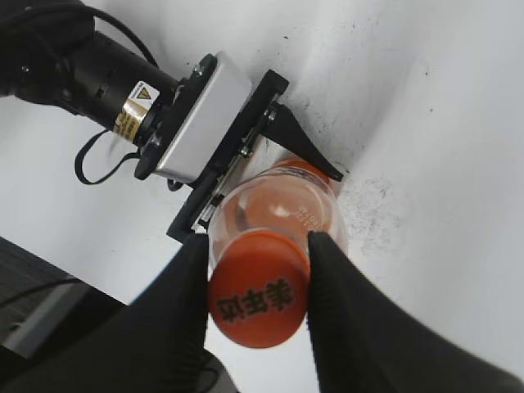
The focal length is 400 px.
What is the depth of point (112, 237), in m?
0.380
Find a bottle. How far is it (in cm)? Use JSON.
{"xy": [242, 296], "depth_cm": 10.7}
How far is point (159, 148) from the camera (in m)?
0.207
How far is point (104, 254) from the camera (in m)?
0.384
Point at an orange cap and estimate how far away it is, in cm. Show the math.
Position in the image: (259, 282)
Endpoints: (254, 347), (262, 230)
Size in pixels = √((262 − 254)² + (347 − 230)²) = 117 px
Actual size ≈ 3.1 cm
Depth = focal length × actual size / size in pixels = 400 × 3.1 / 117 = 10.6 cm
